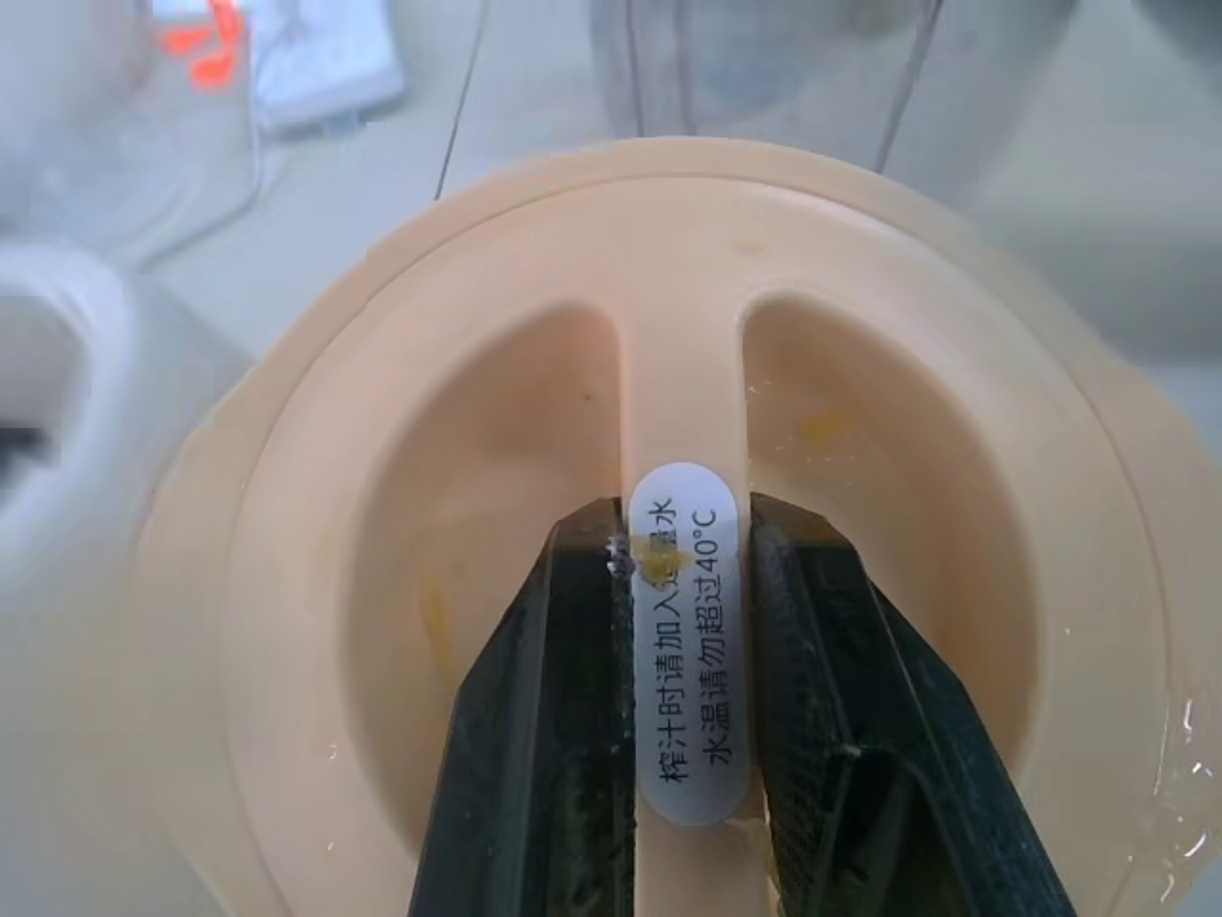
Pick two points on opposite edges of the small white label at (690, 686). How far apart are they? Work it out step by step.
Actual size ≈ 4.0 cm
Edge pixels: (683, 463), (695, 823)
Size in pixels = sqrt((695 - 683)^2 + (823 - 463)^2) = 360 px
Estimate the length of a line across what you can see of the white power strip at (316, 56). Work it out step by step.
Actual size ≈ 8.5 cm
Edge pixels: (253, 68), (394, 42)
Size in pixels = sqrt((394 - 253)^2 + (68 - 42)^2) = 143 px
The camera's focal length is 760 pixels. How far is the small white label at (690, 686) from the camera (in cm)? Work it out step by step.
Distance from the camera = focal length * actual size / size in pixels = 760 * 4.0 / 360 = 8.4 cm
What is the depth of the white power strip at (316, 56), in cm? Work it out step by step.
Distance from the camera = focal length * actual size / size in pixels = 760 * 8.5 / 143 = 45.2 cm
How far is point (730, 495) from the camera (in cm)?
8.8
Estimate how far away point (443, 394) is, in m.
0.104
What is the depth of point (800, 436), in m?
0.121
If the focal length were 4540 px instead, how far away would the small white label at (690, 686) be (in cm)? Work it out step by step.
Distance from the camera = focal length * actual size / size in pixels = 4540 * 4.0 / 360 = 50.4 cm
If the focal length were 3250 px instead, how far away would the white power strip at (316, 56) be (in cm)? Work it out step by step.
Distance from the camera = focal length * actual size / size in pixels = 3250 * 8.5 / 143 = 193.2 cm
